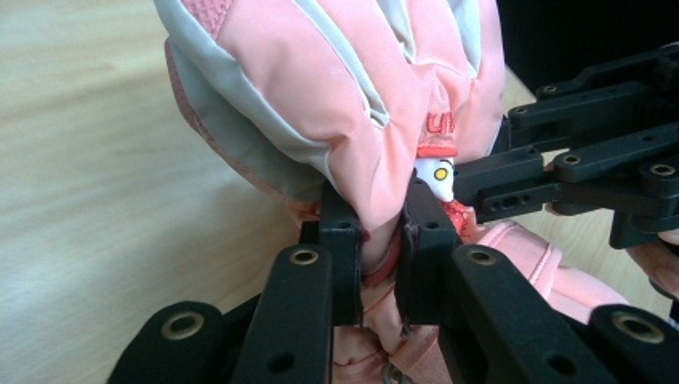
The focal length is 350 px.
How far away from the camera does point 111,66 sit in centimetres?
21.1

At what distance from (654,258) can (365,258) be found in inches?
5.66

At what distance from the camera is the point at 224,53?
0.071 m

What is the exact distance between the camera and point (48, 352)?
14.2cm

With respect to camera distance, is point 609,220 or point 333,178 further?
point 609,220

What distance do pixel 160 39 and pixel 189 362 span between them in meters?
0.245

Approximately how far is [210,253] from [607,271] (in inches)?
13.88

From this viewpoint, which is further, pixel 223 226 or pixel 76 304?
pixel 223 226

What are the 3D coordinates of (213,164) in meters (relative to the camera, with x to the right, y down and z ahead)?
(-0.075, -0.017, 0.210)

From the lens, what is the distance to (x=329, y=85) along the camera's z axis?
0.253 feet

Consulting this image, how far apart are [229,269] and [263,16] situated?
0.145 metres

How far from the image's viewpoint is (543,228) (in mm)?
312

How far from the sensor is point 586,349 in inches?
1.91

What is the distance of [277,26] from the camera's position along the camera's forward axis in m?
0.072

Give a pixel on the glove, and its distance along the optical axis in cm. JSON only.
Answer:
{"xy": [377, 120], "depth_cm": 8.6}

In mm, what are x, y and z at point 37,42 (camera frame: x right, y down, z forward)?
(-173, -86, 199)

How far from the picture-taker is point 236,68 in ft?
0.238

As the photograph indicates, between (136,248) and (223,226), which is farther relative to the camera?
(223,226)
